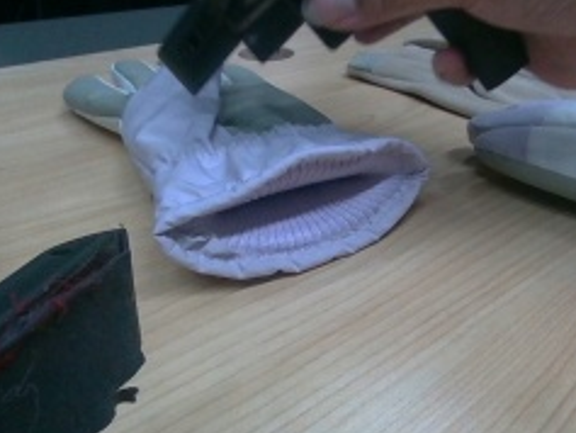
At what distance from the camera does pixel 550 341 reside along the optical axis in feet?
0.565

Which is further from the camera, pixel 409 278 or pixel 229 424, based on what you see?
pixel 409 278

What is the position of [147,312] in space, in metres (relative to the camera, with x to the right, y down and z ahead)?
(-0.050, 0.035, 0.195)

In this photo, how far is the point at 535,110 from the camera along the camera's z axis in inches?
10.02

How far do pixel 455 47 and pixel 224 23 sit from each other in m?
0.094

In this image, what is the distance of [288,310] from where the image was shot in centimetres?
19.4

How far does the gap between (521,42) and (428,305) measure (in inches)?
4.32

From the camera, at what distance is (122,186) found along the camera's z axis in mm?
278

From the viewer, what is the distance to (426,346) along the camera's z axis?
0.571 feet

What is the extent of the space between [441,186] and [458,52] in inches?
2.94

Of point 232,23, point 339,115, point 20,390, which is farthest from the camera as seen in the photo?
point 339,115

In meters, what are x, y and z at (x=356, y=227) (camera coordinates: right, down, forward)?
(0.030, 0.005, 0.224)

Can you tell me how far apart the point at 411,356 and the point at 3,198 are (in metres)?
0.211

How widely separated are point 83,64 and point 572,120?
1.260 ft

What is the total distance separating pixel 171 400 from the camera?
0.161 meters

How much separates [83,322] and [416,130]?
11.34 inches

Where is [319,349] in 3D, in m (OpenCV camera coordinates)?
(0.011, 0.044, 0.176)

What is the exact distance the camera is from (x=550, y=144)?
9.26 inches

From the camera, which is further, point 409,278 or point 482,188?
point 482,188

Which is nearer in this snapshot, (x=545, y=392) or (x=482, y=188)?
(x=545, y=392)

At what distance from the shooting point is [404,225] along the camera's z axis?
0.238 meters

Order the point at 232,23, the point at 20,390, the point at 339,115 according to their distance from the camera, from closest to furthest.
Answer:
the point at 20,390, the point at 232,23, the point at 339,115

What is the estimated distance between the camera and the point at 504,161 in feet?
0.814
